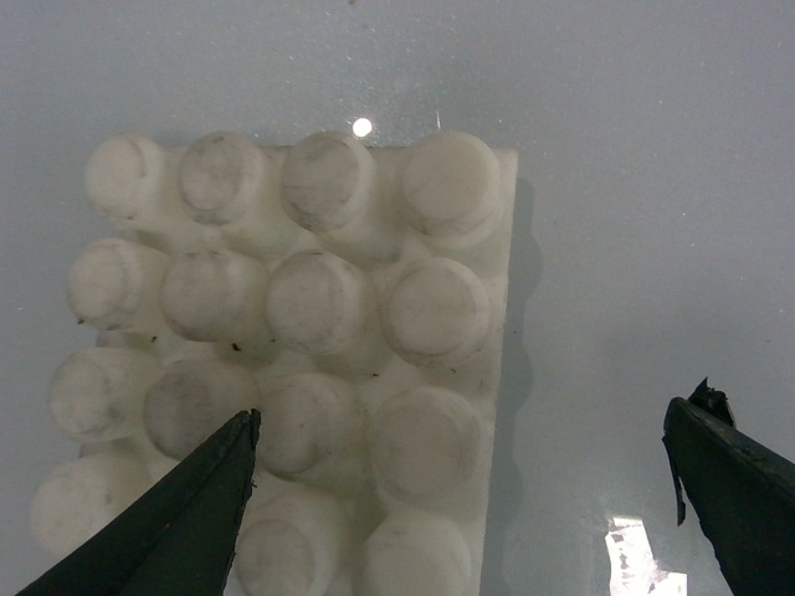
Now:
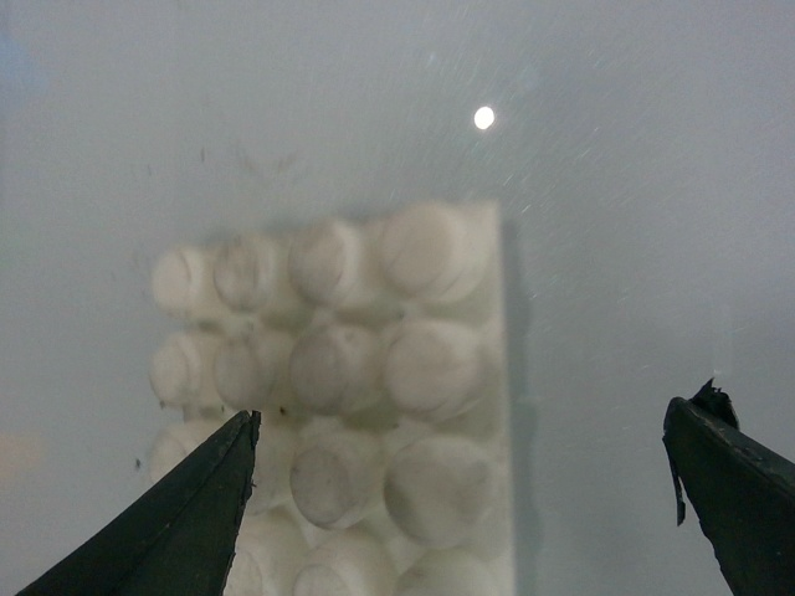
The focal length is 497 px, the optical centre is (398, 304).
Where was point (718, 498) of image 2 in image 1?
on the gripper
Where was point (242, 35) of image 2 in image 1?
out of view
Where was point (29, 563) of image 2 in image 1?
out of view
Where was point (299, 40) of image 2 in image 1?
out of view
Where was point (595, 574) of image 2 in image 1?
hidden
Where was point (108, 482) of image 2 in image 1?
out of view
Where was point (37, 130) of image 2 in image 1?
out of view
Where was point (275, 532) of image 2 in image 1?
out of view
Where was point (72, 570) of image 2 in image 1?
on the gripper
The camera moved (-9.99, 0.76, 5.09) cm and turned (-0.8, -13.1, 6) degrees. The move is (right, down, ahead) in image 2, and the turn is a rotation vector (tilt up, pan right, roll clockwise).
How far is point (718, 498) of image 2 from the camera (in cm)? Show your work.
Same point in image 1: it moves with the camera, so can't triangulate
Depth ≈ 8.4 cm
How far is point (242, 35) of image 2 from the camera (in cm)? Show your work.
Same point in image 1: out of view, so can't triangulate
Depth ≈ 20.3 cm
